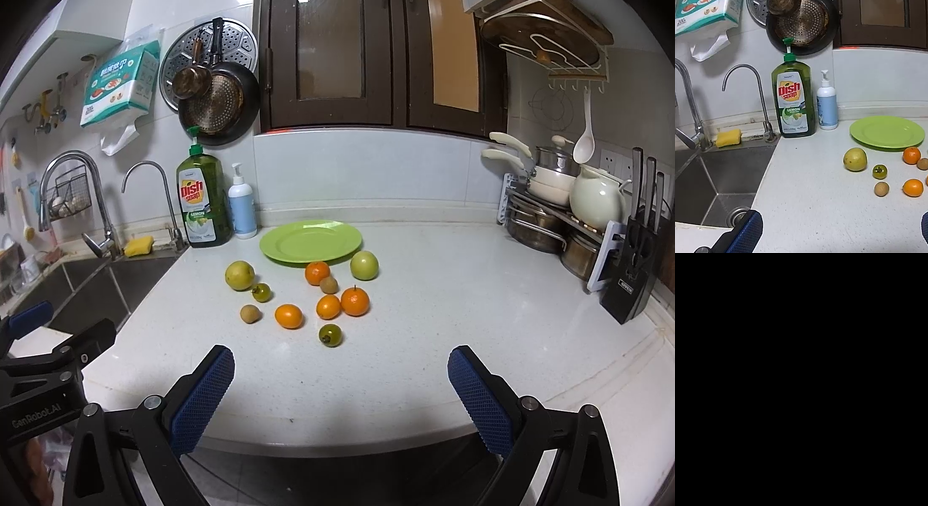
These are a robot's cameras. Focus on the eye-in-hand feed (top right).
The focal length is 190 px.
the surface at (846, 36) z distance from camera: 24.9 in
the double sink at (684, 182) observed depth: 21.8 in
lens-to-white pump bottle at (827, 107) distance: 22.6 in
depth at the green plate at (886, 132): 20.8 in
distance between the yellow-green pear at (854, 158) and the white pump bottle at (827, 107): 9.5 in
